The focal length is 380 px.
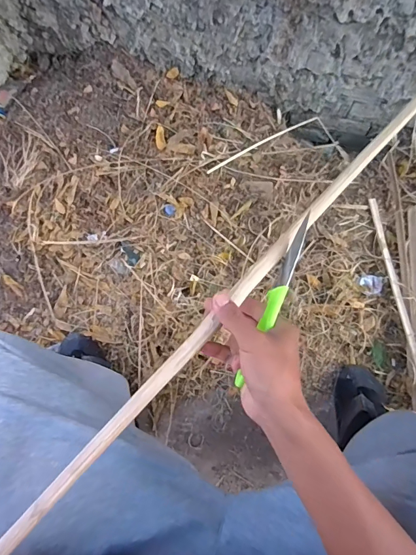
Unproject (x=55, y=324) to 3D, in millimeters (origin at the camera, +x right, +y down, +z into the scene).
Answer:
(-332, 105, 853)

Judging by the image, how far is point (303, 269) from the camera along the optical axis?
2.759 ft

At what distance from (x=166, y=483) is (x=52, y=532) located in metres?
0.128

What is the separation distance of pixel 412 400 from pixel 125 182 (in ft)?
2.560

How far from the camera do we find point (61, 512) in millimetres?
402

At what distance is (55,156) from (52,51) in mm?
274

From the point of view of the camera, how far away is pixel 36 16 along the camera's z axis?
2.909 feet

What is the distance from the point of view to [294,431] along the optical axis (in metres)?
0.323

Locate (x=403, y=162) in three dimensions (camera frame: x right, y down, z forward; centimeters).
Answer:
(47.2, -27.6, 90.6)

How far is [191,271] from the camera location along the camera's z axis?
872 millimetres

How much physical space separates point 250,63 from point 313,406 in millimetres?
771

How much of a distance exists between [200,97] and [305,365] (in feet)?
2.209

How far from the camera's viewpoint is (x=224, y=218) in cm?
88.8

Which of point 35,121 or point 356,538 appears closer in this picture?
point 356,538

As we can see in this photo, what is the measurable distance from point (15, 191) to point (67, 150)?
14.8 cm

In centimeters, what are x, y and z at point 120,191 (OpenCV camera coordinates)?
(-19.6, -19.2, 89.3)

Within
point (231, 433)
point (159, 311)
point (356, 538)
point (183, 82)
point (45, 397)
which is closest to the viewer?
point (356, 538)

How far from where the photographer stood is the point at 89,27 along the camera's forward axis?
2.911 feet

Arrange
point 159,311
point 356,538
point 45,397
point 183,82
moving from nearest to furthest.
point 356,538 < point 45,397 < point 159,311 < point 183,82

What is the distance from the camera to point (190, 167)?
0.903m

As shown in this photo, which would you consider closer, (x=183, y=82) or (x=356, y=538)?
(x=356, y=538)

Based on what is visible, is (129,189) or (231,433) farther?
(129,189)

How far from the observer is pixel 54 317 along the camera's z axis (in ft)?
2.811
